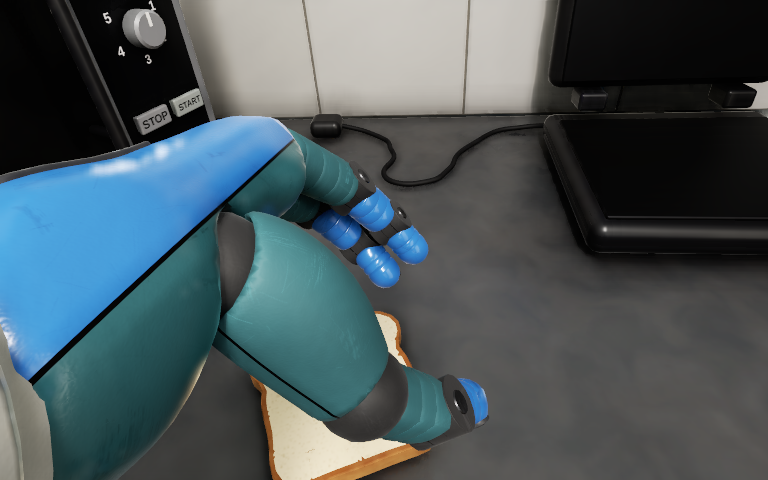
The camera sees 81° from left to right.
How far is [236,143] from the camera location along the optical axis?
10.3cm

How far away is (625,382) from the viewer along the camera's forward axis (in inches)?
11.75

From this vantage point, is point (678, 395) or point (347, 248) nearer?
point (347, 248)

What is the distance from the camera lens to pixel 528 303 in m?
0.36

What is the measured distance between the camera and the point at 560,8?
1.564 ft

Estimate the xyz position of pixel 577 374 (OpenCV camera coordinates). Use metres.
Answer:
(0.130, 0.091, 0.305)

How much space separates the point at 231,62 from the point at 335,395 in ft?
2.07

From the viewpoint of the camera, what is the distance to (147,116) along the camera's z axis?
1.414ft

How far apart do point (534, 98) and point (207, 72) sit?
1.491 ft

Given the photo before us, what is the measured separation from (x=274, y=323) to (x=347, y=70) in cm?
58.7

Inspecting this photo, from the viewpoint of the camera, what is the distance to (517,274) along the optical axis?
0.38 meters

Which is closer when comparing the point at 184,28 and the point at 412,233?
the point at 412,233

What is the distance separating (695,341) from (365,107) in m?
0.48

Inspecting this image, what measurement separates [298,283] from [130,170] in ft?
0.11

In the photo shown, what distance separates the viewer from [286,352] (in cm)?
8.6

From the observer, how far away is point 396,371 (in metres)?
0.11

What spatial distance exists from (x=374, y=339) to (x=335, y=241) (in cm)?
10.1

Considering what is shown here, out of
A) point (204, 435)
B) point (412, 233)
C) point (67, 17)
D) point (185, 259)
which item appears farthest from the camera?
point (67, 17)

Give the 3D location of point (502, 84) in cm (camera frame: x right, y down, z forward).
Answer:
(15.9, -20.9, 60.8)

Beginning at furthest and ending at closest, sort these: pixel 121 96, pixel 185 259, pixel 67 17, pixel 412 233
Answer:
1. pixel 121 96
2. pixel 67 17
3. pixel 412 233
4. pixel 185 259

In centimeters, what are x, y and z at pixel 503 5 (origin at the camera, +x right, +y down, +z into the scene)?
(14.5, -28.4, 54.9)

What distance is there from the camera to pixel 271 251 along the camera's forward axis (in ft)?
0.28

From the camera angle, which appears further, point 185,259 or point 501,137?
point 501,137
